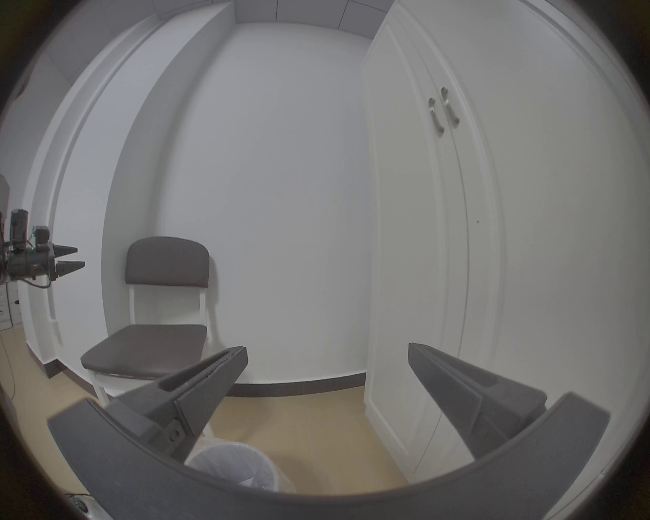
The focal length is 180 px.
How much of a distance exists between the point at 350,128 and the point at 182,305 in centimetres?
128.6

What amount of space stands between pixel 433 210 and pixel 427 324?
0.264 meters

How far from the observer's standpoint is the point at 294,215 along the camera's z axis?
0.797 meters

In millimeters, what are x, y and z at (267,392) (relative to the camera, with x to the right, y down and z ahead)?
(-300, 684, 756)

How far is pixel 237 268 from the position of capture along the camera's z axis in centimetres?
74.0

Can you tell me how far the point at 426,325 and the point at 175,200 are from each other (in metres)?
1.102

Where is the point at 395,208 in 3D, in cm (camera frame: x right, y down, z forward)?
(21.6, -16.1, 50.3)

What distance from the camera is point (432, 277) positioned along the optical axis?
358mm

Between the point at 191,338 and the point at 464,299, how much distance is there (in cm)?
77.8

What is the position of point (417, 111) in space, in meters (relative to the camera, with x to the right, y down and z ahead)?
(0.251, -0.404, 0.349)

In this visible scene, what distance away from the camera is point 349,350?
2.836ft

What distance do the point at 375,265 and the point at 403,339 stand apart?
0.898 feet

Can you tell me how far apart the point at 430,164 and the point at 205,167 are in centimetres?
93.6

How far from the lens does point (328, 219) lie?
2.738 feet

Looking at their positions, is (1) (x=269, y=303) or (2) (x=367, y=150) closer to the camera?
(1) (x=269, y=303)

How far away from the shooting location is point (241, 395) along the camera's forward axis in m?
0.721

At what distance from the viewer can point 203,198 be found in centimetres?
69.6

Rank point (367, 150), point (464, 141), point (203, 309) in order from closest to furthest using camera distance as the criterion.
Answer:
1. point (464, 141)
2. point (203, 309)
3. point (367, 150)

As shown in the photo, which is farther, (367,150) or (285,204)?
(367,150)

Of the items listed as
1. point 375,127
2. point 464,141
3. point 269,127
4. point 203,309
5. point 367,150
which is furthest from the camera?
point 367,150

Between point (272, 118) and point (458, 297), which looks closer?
point (458, 297)

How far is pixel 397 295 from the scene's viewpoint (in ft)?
1.610

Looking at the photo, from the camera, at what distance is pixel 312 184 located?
81.5 cm
